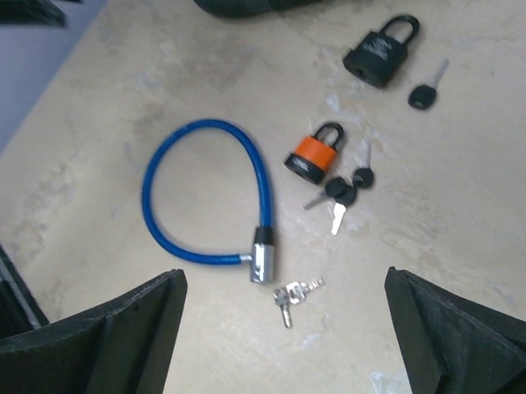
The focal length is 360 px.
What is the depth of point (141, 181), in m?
0.51
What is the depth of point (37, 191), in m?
0.60
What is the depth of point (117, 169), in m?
0.54
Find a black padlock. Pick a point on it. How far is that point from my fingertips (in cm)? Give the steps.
Where the fingertips would meet: at (285, 287), depth ~ 14.6 cm
Black padlock: at (374, 60), depth ~ 39.0 cm
Ahead = object depth - fingertip depth = 39.0 - 14.6 = 24.4 cm
Right of the fingertips ~ 9.2 cm
Down from the fingertips ~ -18.4 cm
Total distance = sqrt(ahead**2 + right**2 + down**2) = sqrt(24.4**2 + 9.2**2 + (-18.4)**2) = 31.9 cm
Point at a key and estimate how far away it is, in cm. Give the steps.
Location: (345, 201)
Opposite edges: (333, 222), (353, 186)
Apparent size = sqrt((353 - 333)**2 + (222 - 186)**2) = 41 px
True size ~ 4.3 cm
Depth = focal length * true size / apparent size = 360 * 4.3 / 41 = 37.8 cm
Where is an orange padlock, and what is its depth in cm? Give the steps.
Location: (310, 160)
Opposite edges: (303, 139), (334, 159)
Apparent size = sqrt((334 - 303)**2 + (159 - 139)**2) = 37 px
True size ~ 4.1 cm
Depth = focal length * true size / apparent size = 360 * 4.1 / 37 = 39.9 cm
